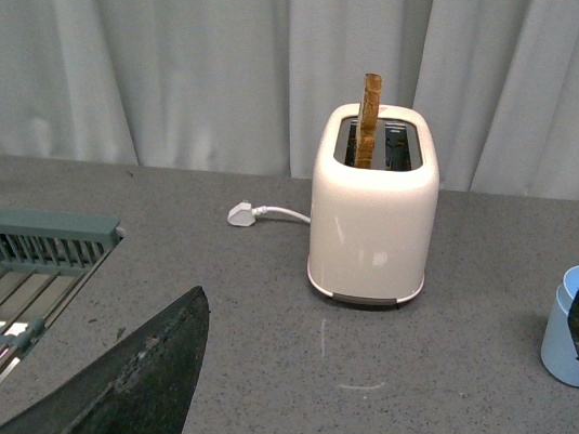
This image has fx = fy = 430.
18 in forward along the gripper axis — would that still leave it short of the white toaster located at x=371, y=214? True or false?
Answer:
False
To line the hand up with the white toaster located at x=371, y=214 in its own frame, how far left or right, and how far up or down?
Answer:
Right by 0.6 in, then down by 5.2 in
